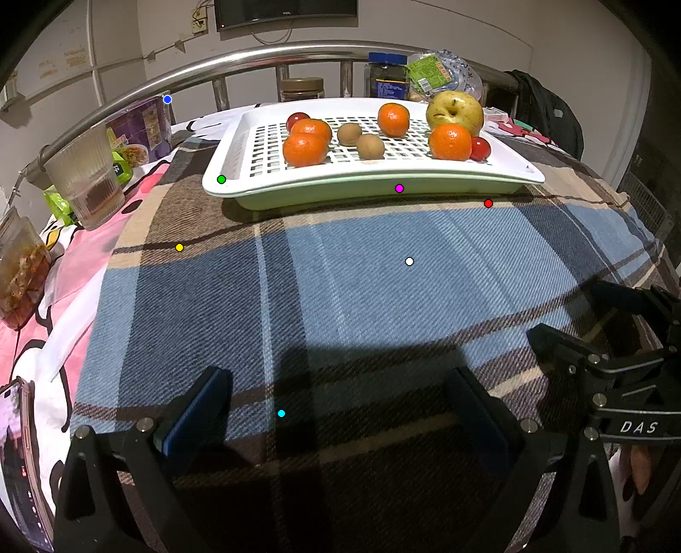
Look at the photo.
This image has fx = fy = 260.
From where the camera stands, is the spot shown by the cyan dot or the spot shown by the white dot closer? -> The spot shown by the cyan dot
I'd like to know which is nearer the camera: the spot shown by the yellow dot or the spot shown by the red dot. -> The spot shown by the yellow dot
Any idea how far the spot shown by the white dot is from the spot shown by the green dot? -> Around 13.5 cm
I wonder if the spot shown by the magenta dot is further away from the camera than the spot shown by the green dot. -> Yes
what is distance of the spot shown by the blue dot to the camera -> Around 24.7 cm
